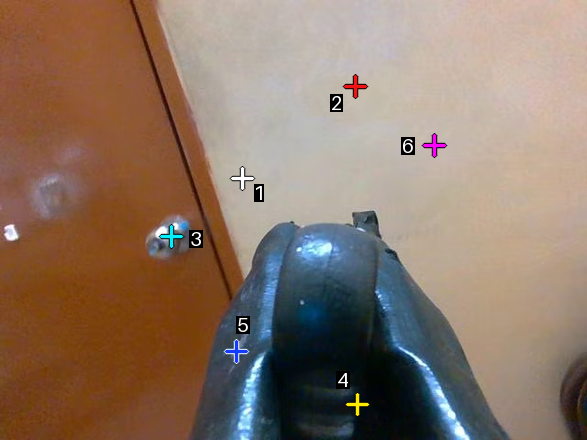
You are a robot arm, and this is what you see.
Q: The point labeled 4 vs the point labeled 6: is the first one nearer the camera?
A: yes
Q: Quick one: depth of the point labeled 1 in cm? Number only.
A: 54.8
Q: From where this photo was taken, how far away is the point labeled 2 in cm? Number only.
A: 46.9
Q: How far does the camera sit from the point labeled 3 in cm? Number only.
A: 58.4
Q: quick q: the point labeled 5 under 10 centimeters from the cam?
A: yes
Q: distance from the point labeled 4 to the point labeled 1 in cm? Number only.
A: 50.1
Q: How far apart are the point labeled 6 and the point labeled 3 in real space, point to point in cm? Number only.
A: 40.6
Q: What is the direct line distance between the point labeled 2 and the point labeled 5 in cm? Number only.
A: 45.7
